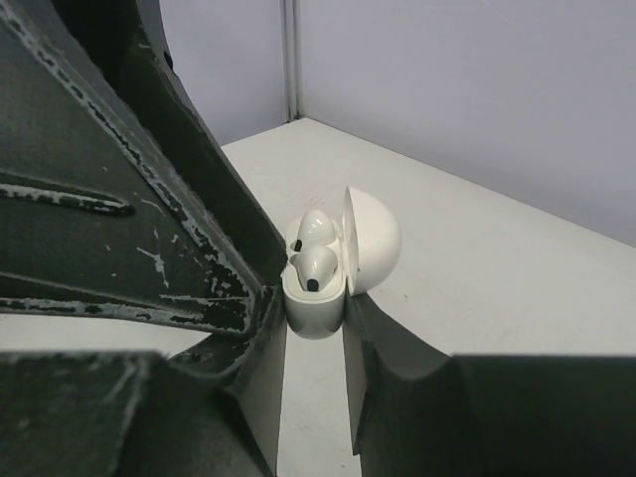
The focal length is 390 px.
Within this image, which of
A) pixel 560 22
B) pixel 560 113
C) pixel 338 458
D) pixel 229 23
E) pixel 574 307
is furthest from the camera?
pixel 229 23

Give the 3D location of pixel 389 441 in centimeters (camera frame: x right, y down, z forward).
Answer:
(1.1, 3.3, 6.2)

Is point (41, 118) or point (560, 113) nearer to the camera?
point (41, 118)

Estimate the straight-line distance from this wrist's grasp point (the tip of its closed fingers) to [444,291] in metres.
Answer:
0.325

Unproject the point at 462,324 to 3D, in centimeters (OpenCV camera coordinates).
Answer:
(14.9, 8.6, 40.0)

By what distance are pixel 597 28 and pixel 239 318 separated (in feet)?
1.887

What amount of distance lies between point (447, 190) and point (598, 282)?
24.4 cm

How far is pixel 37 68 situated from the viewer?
70 millimetres

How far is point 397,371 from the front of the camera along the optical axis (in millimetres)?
62

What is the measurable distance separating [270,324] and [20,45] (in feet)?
0.247

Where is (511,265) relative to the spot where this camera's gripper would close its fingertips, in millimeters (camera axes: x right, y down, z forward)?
(237, 12, 323)

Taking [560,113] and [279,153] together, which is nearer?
[560,113]

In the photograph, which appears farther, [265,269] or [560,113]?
[560,113]

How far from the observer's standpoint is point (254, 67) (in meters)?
0.798

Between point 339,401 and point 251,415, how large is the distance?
0.290 meters

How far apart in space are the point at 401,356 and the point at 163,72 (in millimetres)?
94

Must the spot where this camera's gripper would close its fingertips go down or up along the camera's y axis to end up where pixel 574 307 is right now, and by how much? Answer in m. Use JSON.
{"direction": "down", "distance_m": 0.055}

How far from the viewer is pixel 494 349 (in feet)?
1.233

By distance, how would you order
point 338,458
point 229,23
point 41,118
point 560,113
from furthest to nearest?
1. point 229,23
2. point 560,113
3. point 338,458
4. point 41,118

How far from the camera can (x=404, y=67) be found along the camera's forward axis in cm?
66.3

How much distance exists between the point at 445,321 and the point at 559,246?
8.70 inches

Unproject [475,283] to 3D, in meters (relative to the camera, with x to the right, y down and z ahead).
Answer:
(0.181, 0.049, 0.449)

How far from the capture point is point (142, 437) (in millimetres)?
34

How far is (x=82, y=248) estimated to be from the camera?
0.260 feet

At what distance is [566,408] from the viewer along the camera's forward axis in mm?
31

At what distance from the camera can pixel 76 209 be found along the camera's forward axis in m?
0.077

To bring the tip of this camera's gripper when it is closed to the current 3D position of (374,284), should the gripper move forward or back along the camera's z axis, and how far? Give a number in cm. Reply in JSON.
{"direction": "back", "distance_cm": 3.1}
